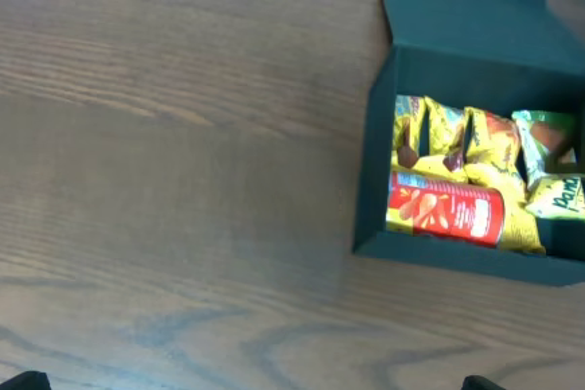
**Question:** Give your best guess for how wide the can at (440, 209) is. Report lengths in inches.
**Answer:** approximately 1.9 in

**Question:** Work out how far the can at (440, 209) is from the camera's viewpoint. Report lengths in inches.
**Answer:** approximately 14.2 in

